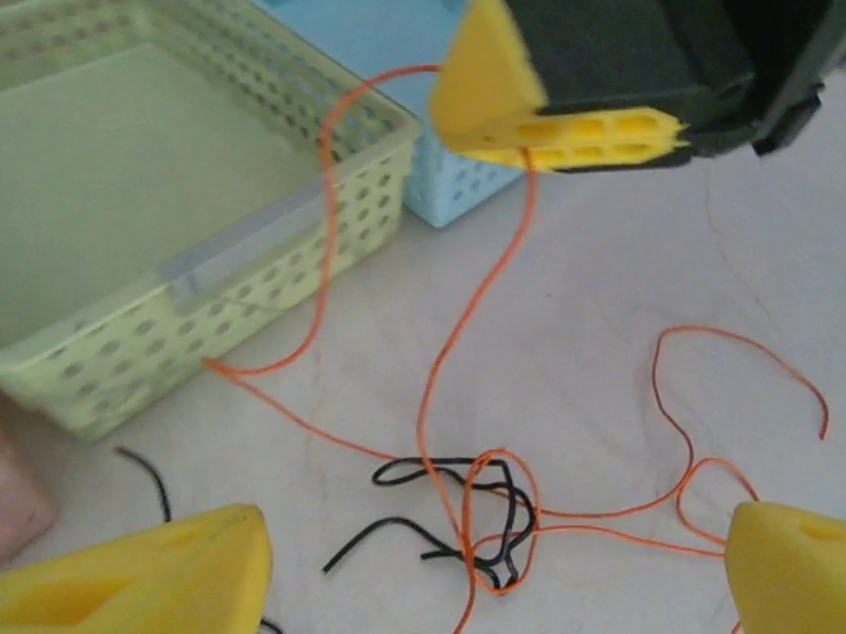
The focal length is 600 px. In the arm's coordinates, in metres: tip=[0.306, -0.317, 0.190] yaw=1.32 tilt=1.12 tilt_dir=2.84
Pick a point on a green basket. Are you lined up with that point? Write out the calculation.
Green basket: at (163, 105)
Where the gripper would land, going straight down: below the picture
Offset right in the picture ≈ -0.205 m
Offset up in the picture ≈ 0.322 m
Picture right, in the arm's axes = (cos(yaw), sin(yaw)) = (cos(1.32), sin(1.32)) = (0.248, 0.969)
Picture up, in the arm's axes = (-sin(yaw), cos(yaw)) = (-0.969, 0.248)
Move = offset right × picture right + offset up × picture up = -0.205 × (0.248, 0.969) + 0.322 × (-0.969, 0.248) = (-0.363, -0.119) m
Goal = tip + move = (0.306, -0.317) + (-0.363, -0.119) = (-0.057, -0.436) m
Distance to move = √((-0.363)² + (-0.119)²) = 0.382 m
Lined up (within 0.02 m)? 0.382 ≥ 0.02, so no
